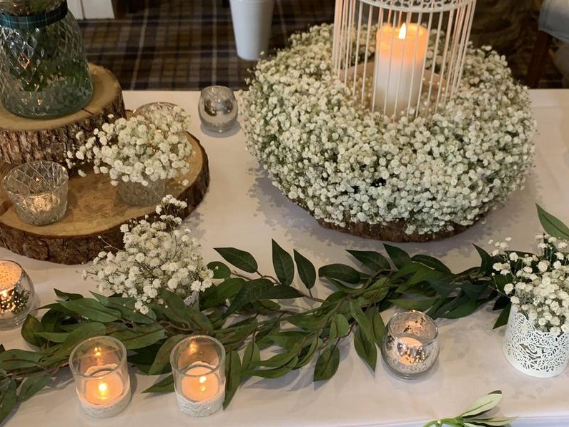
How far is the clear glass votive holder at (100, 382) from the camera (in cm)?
82.6
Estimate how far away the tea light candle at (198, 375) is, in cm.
82.5
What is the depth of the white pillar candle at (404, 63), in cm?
109.7
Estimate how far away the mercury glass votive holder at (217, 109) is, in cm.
137.1
